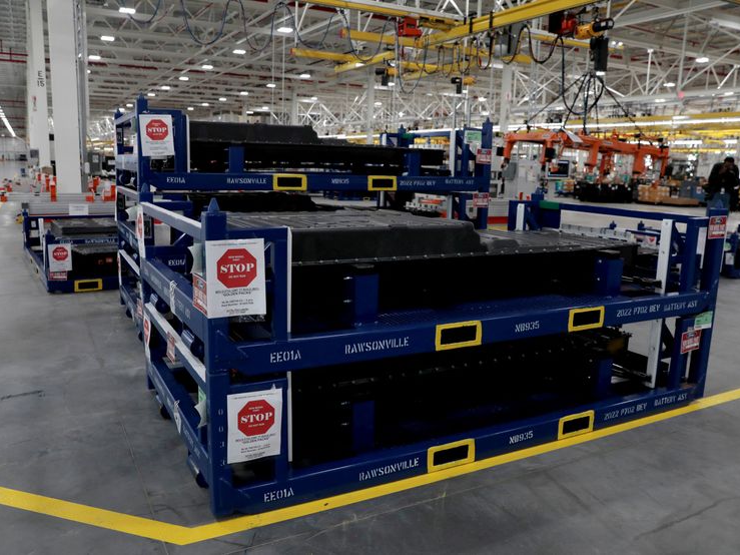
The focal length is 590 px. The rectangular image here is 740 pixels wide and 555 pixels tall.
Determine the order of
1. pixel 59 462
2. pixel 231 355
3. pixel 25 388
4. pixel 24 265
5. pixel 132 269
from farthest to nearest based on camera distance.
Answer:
pixel 24 265 → pixel 132 269 → pixel 25 388 → pixel 59 462 → pixel 231 355

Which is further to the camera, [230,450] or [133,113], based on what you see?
[133,113]

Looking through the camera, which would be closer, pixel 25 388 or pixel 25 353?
pixel 25 388

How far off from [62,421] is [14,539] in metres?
1.31

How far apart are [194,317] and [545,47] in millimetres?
18183

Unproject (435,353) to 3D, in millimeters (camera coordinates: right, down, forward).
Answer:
(401, 465, 3627)

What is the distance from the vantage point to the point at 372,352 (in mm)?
2858

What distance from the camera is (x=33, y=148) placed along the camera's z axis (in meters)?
19.0

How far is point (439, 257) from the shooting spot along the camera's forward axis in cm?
310

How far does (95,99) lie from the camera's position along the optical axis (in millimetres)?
41354

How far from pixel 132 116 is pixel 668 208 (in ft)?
81.8

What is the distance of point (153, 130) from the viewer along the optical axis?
4580 mm

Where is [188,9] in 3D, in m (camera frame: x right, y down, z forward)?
(-5.49, -8.12, 18.03)

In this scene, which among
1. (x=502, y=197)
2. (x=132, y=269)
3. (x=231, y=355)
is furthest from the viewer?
(x=502, y=197)

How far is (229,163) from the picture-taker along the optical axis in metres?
4.89

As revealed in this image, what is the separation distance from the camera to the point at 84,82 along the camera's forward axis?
10572 mm

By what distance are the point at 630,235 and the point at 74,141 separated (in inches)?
485

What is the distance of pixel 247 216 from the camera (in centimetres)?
357

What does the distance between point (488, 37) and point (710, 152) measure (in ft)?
133

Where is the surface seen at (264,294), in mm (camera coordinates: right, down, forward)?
(-459, 72, 2590)

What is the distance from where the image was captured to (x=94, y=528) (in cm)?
269

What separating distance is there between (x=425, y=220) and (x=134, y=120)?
9.27ft

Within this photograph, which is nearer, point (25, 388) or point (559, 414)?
point (559, 414)
